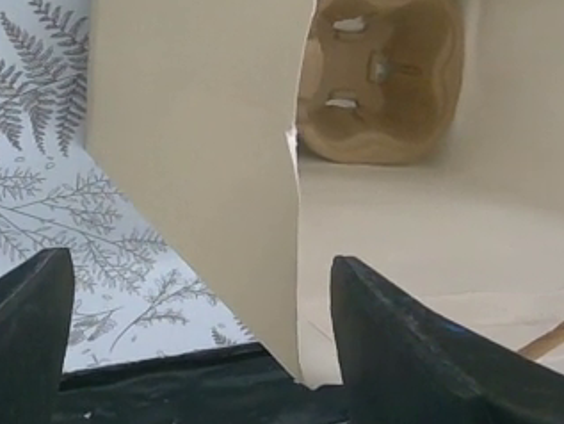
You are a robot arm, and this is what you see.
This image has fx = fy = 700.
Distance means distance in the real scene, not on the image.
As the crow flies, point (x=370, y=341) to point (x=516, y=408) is 4.2 centimeters.
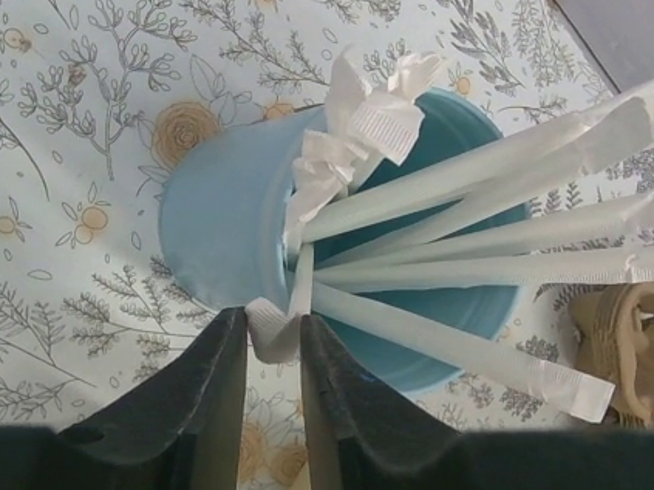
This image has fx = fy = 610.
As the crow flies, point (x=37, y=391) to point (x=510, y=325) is 31.6 centimeters.
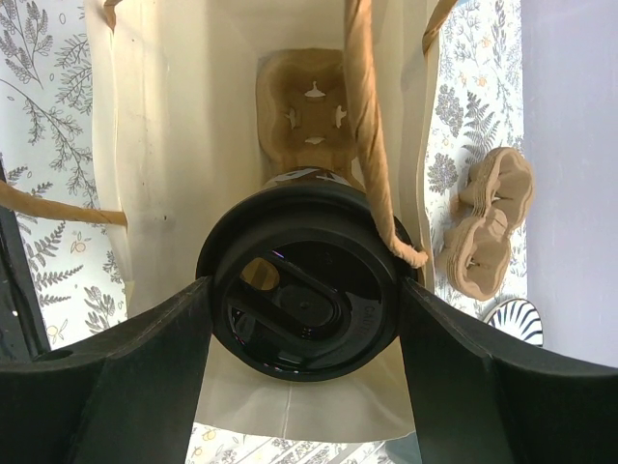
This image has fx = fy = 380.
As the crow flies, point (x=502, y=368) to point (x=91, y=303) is 34.7 centimeters.
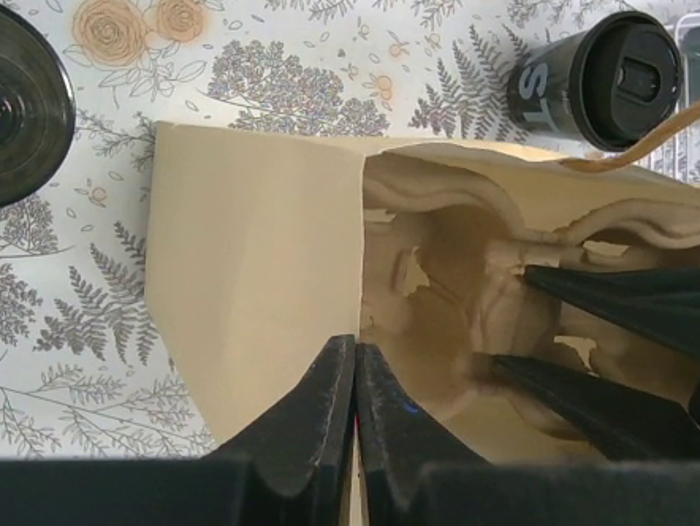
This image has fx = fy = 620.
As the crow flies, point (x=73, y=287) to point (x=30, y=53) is 14.0 centimeters.
